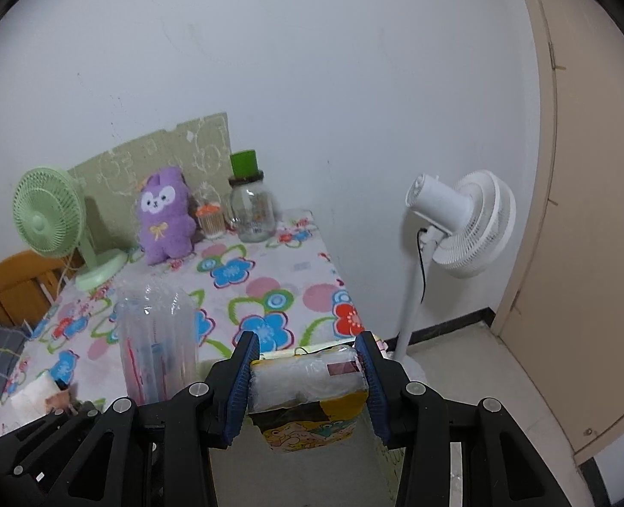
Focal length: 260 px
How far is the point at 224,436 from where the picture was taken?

approx. 59 millimetres

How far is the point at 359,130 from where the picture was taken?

approx. 608 millimetres

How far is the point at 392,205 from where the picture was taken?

approx. 726 millimetres

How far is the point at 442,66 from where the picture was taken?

approx. 533 millimetres

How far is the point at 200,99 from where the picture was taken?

approx. 500 millimetres

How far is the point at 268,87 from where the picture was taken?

approx. 520 millimetres

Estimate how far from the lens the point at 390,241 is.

approx. 783 millimetres

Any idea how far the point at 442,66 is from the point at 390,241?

approx. 566 millimetres

